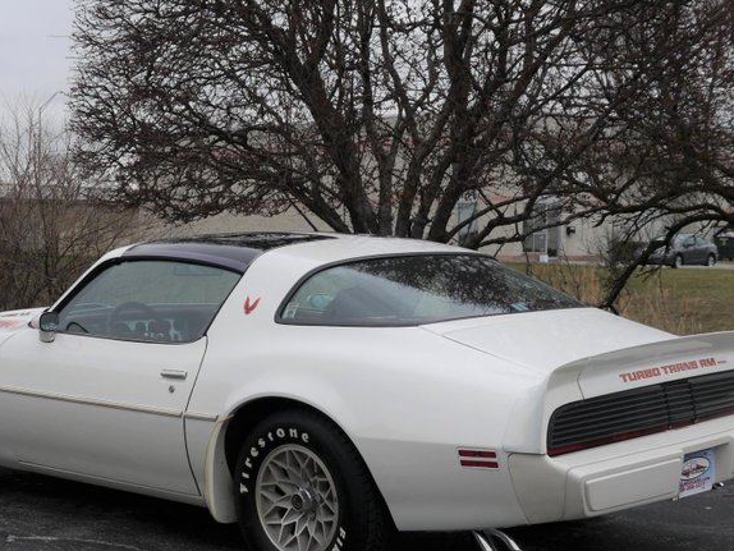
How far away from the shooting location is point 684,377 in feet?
15.3

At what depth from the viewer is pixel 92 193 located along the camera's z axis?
38.7 feet

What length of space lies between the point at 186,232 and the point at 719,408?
40.6 feet

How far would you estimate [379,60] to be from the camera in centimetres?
947

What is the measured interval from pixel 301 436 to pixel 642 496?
51.5 inches

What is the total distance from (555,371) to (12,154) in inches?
510

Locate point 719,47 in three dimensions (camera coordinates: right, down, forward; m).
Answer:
(2.64, -1.70, 8.96)

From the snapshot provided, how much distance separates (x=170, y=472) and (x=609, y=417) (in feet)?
6.39

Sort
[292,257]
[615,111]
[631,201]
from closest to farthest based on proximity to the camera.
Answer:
1. [292,257]
2. [615,111]
3. [631,201]

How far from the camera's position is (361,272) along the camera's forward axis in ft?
17.0

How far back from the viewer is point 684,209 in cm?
1145

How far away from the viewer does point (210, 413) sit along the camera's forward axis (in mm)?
4894

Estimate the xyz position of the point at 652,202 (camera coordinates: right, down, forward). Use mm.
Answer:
(2483, -633, 10348)

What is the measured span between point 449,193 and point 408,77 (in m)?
0.98

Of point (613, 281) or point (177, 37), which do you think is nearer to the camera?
point (177, 37)

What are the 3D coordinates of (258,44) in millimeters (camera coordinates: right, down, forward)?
(-873, -1869, 9488)

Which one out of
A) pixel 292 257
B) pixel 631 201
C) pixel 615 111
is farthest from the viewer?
pixel 631 201

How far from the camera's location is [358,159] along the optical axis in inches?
375

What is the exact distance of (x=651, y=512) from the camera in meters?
5.90

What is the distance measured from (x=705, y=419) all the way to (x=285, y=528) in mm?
1729

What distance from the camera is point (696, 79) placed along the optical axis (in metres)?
9.11

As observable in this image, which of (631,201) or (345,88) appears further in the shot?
(631,201)

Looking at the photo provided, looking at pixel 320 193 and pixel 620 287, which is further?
pixel 620 287
